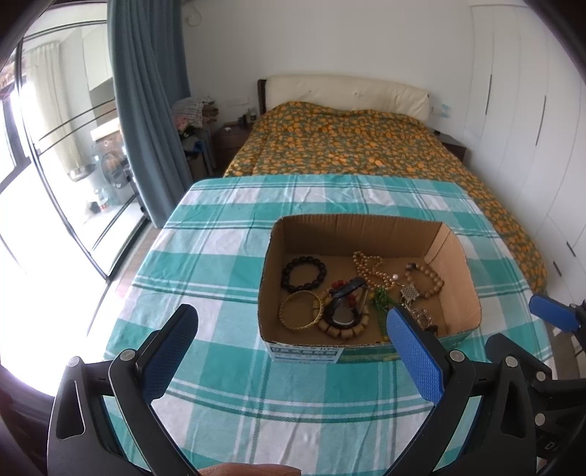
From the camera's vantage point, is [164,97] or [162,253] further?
[164,97]

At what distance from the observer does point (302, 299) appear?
1.138ft

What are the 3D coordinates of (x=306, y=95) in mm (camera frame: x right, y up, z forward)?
(145, 1387, 1811)

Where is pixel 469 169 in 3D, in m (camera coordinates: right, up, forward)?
(2.110, 0.864, 1.957)

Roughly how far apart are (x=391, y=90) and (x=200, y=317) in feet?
7.848

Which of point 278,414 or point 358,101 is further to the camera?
point 358,101

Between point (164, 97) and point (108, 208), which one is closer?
point (164, 97)

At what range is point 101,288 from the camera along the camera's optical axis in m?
1.273

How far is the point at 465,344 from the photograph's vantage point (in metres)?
0.258

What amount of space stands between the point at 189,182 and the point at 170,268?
1.653m

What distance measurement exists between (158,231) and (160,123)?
919 mm

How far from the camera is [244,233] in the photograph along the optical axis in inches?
18.56

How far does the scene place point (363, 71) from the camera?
1700 mm

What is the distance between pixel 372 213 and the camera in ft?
1.634

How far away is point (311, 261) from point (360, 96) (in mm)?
2067

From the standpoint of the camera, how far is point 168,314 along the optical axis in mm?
335

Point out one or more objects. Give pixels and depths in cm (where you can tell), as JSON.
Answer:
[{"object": "orange patterned cover", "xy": [352, 147], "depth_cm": 153.0}, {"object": "dark bead bracelet", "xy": [304, 274]}, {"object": "gold bangle", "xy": [299, 316]}, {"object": "open cardboard box", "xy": [359, 229], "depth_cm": 36.0}, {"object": "dark clip", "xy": [344, 322], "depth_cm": 29.4}, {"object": "light bead bracelet", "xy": [427, 280]}]

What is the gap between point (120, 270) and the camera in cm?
142.8
